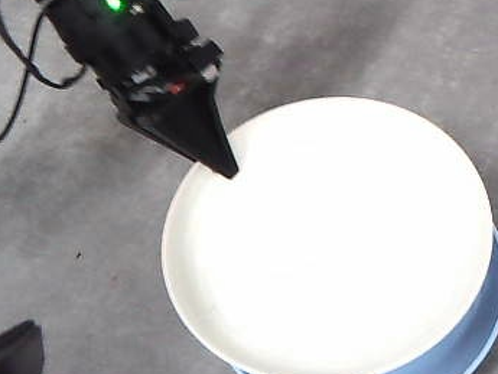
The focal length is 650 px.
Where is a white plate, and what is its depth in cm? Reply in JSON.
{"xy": [322, 266], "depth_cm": 39.9}
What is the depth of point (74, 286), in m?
0.503
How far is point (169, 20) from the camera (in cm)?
38.0
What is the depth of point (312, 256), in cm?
40.4
